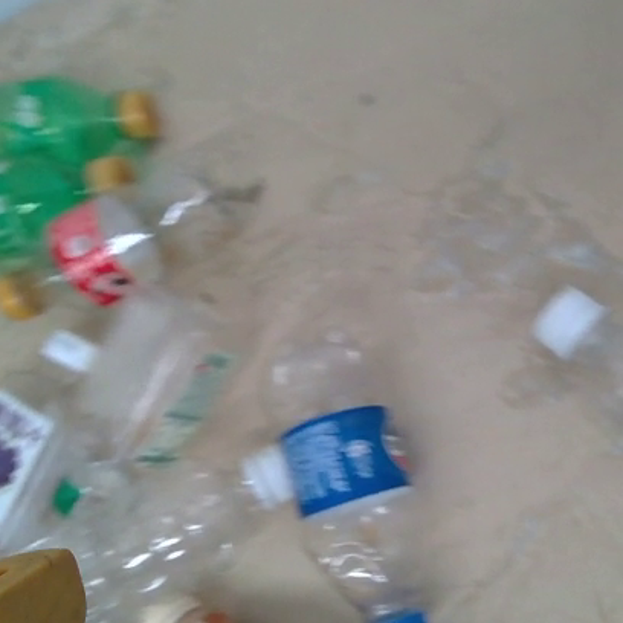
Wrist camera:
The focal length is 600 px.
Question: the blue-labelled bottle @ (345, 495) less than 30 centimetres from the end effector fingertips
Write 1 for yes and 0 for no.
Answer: 1

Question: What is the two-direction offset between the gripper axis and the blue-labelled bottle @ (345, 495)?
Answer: left: 1.6 centimetres, down: 10.1 centimetres

